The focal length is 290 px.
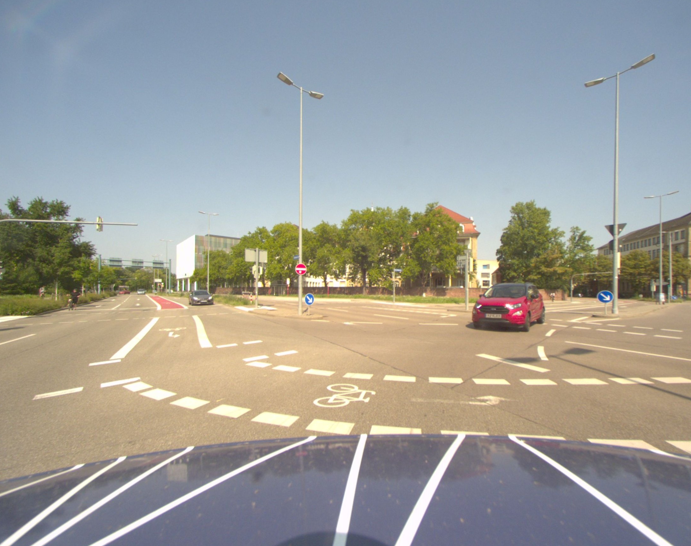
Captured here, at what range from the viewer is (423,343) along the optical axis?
841 cm

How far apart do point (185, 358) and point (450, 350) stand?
666 centimetres

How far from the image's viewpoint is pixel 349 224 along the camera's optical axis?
59216mm

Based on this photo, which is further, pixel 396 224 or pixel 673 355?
pixel 396 224

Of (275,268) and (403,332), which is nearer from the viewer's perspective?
(403,332)

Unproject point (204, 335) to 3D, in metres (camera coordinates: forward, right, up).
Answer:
(10.80, -5.07, -2.30)

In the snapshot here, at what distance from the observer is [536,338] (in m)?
8.71

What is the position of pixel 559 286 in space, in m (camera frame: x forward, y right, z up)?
(63.09, 49.48, -3.19)

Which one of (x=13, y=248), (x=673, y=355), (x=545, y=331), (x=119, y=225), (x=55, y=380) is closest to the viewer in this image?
(x=55, y=380)

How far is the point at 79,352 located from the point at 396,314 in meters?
13.9

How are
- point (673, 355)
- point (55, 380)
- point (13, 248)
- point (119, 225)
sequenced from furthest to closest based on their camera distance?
point (13, 248)
point (119, 225)
point (673, 355)
point (55, 380)

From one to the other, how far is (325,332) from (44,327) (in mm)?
13754

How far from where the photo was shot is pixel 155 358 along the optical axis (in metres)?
7.32

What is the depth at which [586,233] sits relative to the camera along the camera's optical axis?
182 ft

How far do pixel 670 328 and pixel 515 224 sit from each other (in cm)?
6739

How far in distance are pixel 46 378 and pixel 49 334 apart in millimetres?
8194

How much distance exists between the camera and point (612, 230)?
13.1m

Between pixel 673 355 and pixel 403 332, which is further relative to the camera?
pixel 403 332

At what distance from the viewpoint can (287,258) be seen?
68709mm

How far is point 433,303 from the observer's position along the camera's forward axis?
2976cm

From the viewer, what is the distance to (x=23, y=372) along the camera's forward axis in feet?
21.0

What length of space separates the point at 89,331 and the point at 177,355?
8.00 metres

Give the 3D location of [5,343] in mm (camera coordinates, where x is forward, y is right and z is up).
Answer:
(10227, -11179, -2354)
